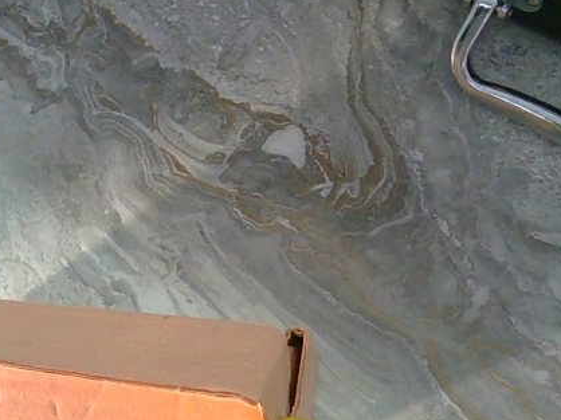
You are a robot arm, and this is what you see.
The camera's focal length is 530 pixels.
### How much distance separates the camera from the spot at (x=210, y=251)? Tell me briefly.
I'd say 229 millimeters.

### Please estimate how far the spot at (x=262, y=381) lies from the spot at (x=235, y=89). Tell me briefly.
Just about 190 millimeters.

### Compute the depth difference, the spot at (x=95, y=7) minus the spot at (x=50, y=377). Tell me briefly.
About 191 millimeters further away.

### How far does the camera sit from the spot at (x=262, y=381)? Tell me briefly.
Depth: 88 millimeters.

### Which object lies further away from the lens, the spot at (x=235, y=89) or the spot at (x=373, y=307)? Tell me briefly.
I'd go with the spot at (x=235, y=89).

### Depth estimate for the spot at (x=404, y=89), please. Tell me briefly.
It's about 242 millimeters away.

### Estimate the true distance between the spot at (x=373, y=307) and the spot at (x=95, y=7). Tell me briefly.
Just about 215 millimeters.

